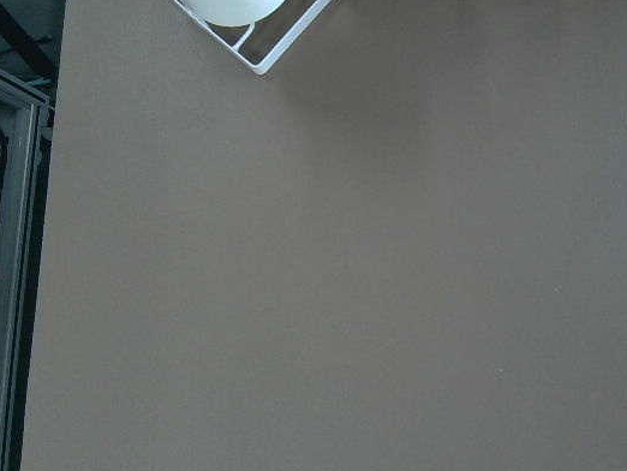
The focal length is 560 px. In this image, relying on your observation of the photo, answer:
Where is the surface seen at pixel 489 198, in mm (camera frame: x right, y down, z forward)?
(119, -25, 371)

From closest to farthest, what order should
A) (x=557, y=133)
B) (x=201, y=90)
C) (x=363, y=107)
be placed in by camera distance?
(x=557, y=133) → (x=363, y=107) → (x=201, y=90)

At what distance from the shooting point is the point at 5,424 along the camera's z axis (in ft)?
3.755

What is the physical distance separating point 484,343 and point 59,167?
0.339 meters

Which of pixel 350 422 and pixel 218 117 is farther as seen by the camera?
pixel 218 117

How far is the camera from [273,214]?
400mm

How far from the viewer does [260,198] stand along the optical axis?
40.4 centimetres

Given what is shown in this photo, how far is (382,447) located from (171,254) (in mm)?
199

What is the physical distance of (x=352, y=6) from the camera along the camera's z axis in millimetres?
409

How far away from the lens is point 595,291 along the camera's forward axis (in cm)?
35.0

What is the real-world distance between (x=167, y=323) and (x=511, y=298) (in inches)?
9.35

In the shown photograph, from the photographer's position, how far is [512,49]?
0.381 metres

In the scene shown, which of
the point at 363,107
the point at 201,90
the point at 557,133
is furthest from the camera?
the point at 201,90

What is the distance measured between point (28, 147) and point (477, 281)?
112.6 cm

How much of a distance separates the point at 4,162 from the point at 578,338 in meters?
1.216

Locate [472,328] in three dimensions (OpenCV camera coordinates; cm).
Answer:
(10.4, 6.1, 36.3)

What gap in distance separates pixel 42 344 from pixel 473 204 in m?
0.326

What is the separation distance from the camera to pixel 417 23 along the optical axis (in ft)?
1.303

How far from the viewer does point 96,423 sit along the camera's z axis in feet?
1.331

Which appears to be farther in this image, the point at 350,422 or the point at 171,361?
the point at 171,361

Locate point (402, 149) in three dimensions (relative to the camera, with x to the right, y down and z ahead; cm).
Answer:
(6.3, -6.0, 38.7)

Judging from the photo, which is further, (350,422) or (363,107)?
(363,107)

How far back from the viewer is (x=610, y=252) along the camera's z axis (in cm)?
35.1
